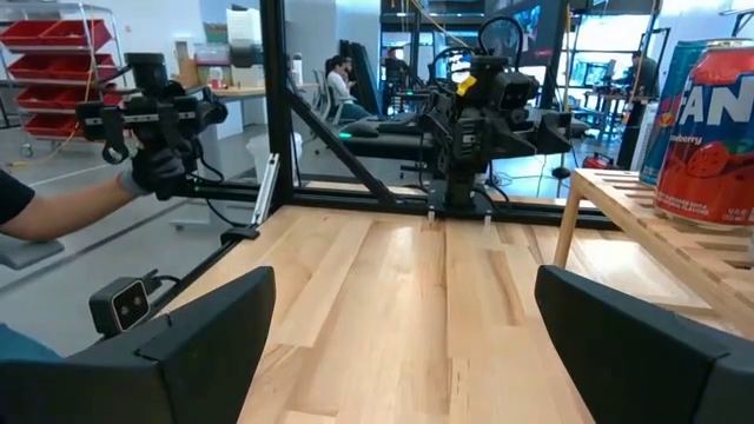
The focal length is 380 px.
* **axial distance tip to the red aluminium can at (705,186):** 16.1 centimeters
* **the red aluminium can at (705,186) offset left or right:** Right: 22.3 centimeters
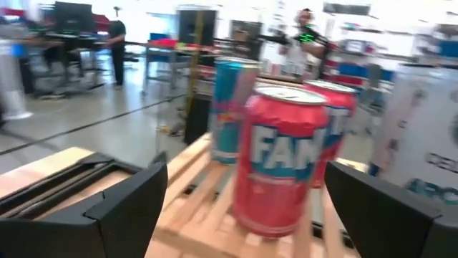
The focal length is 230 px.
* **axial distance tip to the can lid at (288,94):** 8.3 centimeters
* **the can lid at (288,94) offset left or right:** Right: 3.7 centimeters
